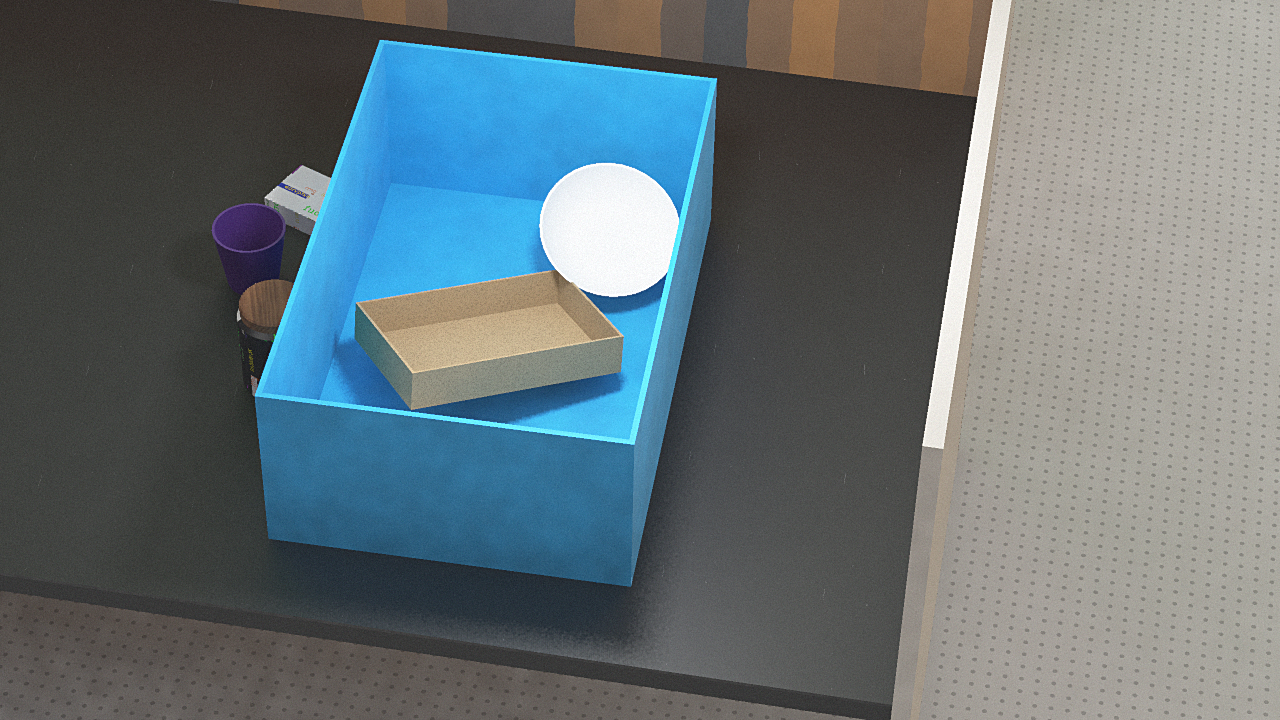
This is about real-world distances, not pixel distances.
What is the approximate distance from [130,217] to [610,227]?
58.6cm

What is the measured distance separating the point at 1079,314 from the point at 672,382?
1240 millimetres

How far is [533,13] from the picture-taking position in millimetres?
4015

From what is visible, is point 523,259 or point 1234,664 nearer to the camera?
point 523,259

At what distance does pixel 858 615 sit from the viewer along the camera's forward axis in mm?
3359

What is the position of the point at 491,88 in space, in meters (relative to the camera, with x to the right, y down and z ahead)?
(-0.175, -0.320, 3.710)

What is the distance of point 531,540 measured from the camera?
3357 mm

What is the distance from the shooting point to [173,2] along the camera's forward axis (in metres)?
4.091

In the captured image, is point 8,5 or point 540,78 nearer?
point 540,78

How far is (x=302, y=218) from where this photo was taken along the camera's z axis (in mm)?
3761

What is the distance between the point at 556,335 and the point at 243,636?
0.804 m

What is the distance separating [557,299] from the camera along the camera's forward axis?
12.090ft

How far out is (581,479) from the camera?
3.278 meters

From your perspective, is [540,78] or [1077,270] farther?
[1077,270]

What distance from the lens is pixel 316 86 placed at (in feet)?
13.038

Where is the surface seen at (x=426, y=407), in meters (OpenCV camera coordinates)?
(-0.242, 0.054, 3.567)

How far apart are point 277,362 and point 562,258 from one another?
0.469 meters
